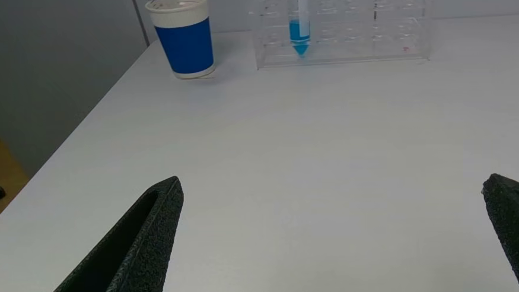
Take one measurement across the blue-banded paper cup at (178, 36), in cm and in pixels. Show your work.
Actual size ~ 6.5 cm
Opposite edges: (159, 38), (210, 33)
Apparent size = sqrt((210 - 159)**2 + (38 - 33)**2) = 51 px
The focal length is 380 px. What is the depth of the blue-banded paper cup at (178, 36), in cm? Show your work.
Depth = focal length * actual size / apparent size = 380 * 6.5 / 51 = 48.4 cm
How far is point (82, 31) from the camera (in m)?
0.732
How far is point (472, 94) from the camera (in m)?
0.429
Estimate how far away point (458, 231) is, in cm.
27.7
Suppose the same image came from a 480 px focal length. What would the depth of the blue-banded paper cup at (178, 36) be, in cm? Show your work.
Depth = focal length * actual size / apparent size = 480 * 6.5 / 51 = 61.2 cm
